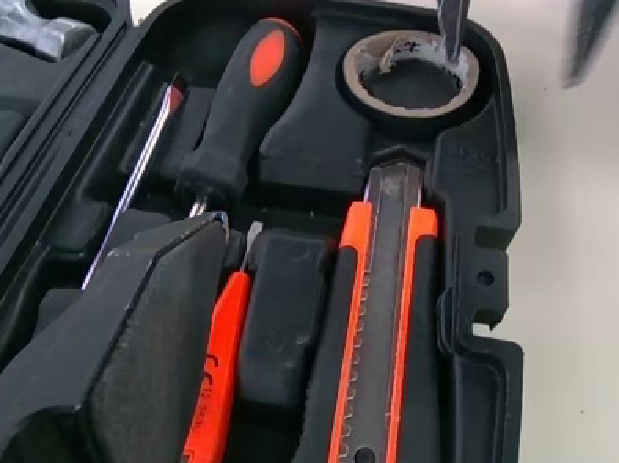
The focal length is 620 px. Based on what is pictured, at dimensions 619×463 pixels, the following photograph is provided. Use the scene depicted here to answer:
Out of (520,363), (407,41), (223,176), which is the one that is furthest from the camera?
(407,41)

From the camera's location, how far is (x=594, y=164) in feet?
0.73

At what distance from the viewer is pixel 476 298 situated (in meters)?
0.17

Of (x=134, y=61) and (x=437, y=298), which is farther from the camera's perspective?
(x=134, y=61)

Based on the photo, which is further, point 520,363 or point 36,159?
point 36,159

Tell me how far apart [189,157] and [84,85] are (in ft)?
0.17

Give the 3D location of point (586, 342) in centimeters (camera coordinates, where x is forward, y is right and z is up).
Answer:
(18.3, 8.4, -3.4)

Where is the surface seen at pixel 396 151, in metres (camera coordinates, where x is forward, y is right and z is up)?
(0.207, 0.029, 0.027)

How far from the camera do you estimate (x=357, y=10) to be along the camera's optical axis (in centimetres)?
24.6

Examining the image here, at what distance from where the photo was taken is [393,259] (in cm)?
18.2

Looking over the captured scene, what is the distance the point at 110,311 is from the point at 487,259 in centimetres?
12.4

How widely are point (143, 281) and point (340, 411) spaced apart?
0.309 ft

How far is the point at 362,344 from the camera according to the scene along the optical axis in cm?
16.7

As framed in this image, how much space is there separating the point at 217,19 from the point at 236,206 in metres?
0.10

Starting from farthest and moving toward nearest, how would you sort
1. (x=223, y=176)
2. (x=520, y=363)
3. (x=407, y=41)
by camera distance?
(x=407, y=41), (x=223, y=176), (x=520, y=363)

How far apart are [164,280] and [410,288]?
0.11 metres

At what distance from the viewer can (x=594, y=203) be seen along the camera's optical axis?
21.3cm

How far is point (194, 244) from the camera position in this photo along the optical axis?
9.0cm

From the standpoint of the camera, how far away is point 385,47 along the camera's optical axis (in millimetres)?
235

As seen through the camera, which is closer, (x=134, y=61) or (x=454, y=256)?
(x=454, y=256)

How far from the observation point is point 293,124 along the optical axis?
0.21 metres

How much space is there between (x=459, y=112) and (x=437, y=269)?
6.2cm

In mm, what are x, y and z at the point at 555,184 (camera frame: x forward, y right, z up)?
(219, 90, 17)
